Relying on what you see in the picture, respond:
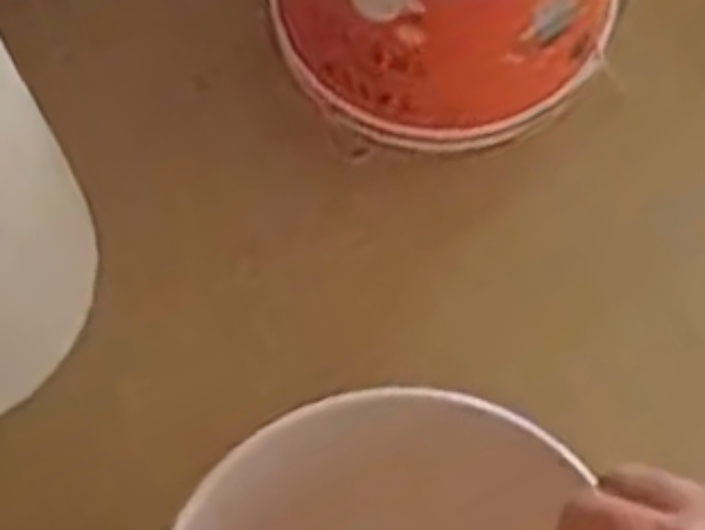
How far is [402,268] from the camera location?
0.640 metres

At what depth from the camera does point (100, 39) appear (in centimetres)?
65.0

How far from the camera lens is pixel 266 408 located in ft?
2.080

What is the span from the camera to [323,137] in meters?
0.651

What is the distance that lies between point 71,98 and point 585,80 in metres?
0.235

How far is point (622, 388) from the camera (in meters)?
0.622

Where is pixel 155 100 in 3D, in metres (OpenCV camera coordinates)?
(-0.090, -0.075, 0.650)

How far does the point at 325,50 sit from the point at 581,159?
12.7 cm

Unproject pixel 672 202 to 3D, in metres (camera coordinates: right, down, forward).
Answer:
(0.144, -0.028, 0.632)

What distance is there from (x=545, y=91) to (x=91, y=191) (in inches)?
8.23

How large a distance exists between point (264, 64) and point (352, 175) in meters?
0.067

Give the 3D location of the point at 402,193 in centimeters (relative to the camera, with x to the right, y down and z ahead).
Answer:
(2.3, -3.3, 64.5)

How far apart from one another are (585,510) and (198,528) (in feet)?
0.433

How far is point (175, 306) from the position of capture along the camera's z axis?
2.090 feet

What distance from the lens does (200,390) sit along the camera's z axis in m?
0.634

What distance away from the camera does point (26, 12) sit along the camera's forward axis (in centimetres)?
64.4

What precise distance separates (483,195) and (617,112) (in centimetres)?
7.4

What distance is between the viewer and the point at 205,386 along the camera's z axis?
2.079 feet
